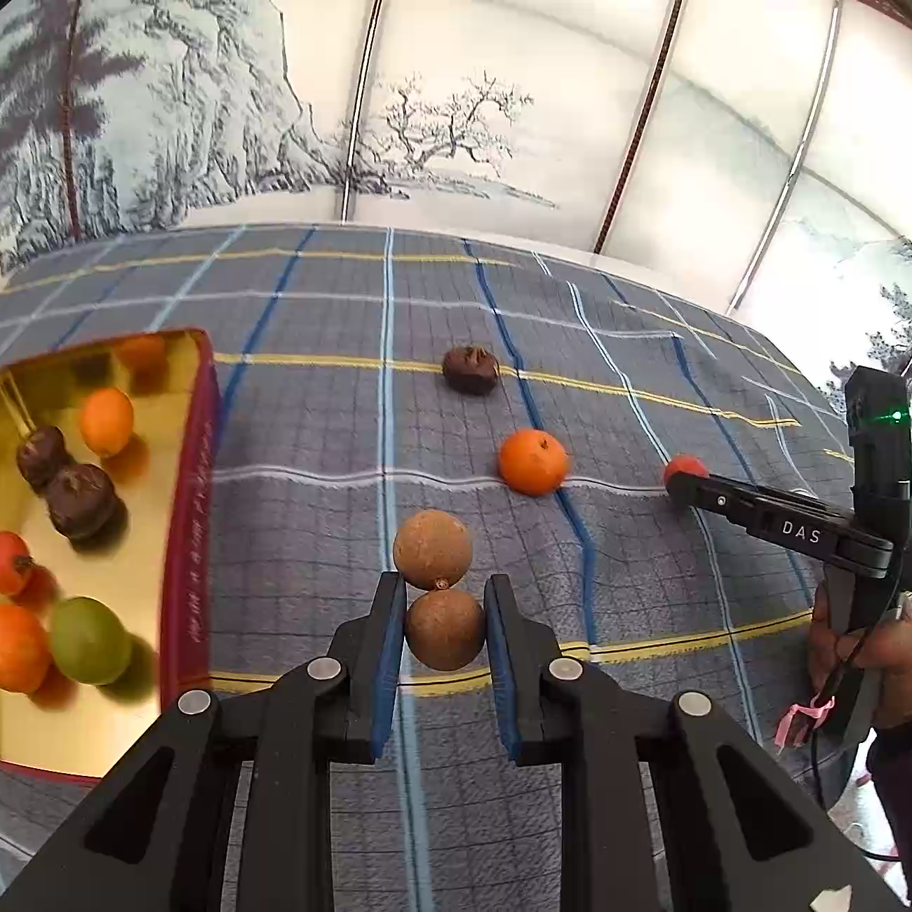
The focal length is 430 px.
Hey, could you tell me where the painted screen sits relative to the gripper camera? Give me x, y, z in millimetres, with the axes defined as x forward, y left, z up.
(517, 108, 560)
